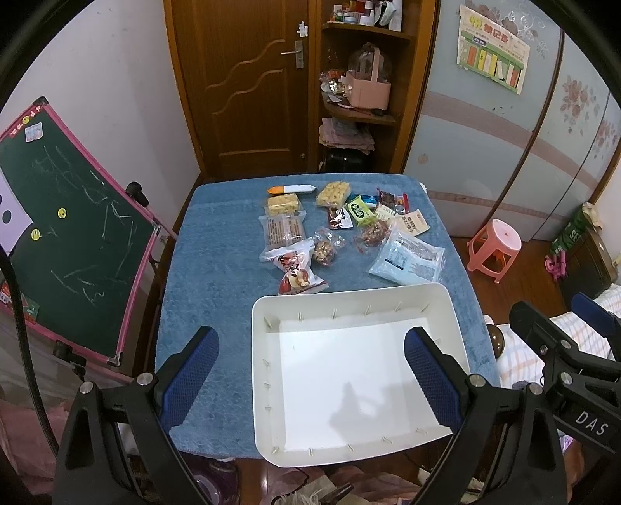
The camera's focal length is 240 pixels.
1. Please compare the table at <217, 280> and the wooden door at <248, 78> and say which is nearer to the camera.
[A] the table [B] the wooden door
A
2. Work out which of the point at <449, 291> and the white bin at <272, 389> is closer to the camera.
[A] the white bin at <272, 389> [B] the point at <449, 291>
A
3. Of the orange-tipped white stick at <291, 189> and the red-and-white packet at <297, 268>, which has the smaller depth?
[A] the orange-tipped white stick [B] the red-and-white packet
B
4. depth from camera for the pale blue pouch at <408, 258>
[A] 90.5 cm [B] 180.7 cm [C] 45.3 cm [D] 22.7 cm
C
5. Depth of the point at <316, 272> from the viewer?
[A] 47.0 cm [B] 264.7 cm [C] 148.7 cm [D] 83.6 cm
A
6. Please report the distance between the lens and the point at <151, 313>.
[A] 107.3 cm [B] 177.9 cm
A
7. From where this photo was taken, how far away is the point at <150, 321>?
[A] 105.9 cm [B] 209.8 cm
A
